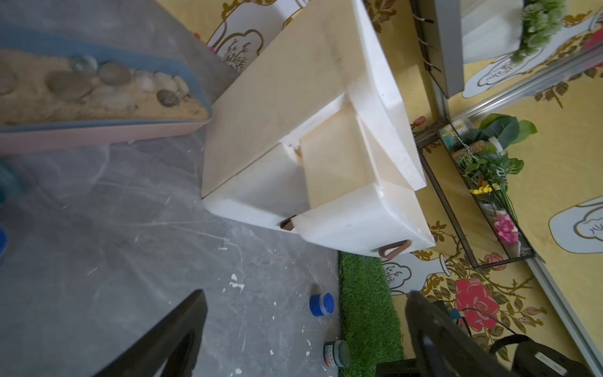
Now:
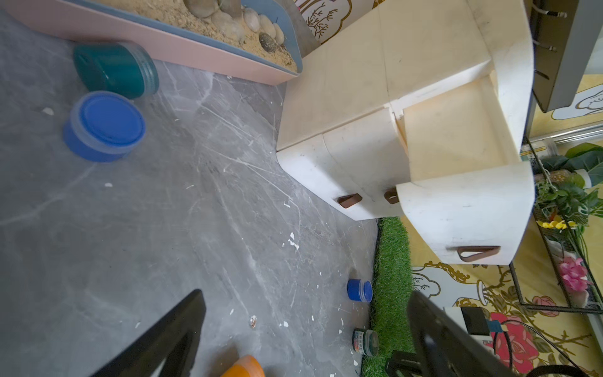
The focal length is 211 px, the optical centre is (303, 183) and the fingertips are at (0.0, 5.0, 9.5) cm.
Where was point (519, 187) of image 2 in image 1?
[374, 204]
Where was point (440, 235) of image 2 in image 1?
[355, 245]
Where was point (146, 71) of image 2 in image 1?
[4, 178]
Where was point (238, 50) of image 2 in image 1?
[124, 121]
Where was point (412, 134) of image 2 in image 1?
[308, 163]
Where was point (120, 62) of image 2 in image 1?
out of view
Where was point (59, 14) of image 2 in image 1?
out of view
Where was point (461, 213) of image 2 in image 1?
[351, 230]
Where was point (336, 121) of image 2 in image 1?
[245, 161]
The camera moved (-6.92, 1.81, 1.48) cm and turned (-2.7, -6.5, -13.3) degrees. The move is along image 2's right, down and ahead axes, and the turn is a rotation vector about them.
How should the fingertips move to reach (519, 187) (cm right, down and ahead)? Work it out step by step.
In image 1: (374, 204)
Lens distortion: small
Corrected for the turn = (374, 204) rotated by (2.7, 6.5, 13.3) degrees = (395, 214)
Disparity in x = 395 - 519 = -124 px
Pixels from centre = 395 - 303 = 92 px
Depth = (focal length * move right - pixels from centre * move ahead) / disparity = (211 * (-6.92) - 92 * 1.48) / (-124) = (-1460.12 - 136.16) / (-124) = -1596.28 / (-124) = 12.9 cm
Right of the camera = (x - centre x) * depth / focal length = (519 - 303) * 12.9 / 211 = 13.2 cm
Down from the camera = (y - centre y) * depth / focal length = (187 - 183) * 12.9 / 211 = 0.2 cm
From the fingertips = (right, down, depth) - fingertips = (13.2, 0.2, 12.9) - (0.0, 5.0, 9.5) = (13.2, -4.8, 3.4) cm
Between the fingers? no
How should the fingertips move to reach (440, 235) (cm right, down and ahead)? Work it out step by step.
In image 1: (355, 245)
Lens distortion: small
Corrected for the turn = (355, 245) rotated by (2.7, 6.5, 13.3) degrees = (365, 249)
Disparity in x = 365 - 440 = -75 px
Pixels from centre = 365 - 303 = 62 px
Depth = (focal length * move right - pixels from centre * move ahead) / disparity = (211 * (-6.92) - 62 * 1.48) / (-75) = (-1460.12 - 91.76) / (-75) = -1551.88 / (-75) = 20.7 cm
Right of the camera ~ 13.5 cm
Down from the camera ~ 4.8 cm
From the fingertips = (right, down, depth) - fingertips = (13.5, 4.8, 20.7) - (0.0, 5.0, 9.5) = (13.5, -0.2, 11.2) cm
Between the fingers? no
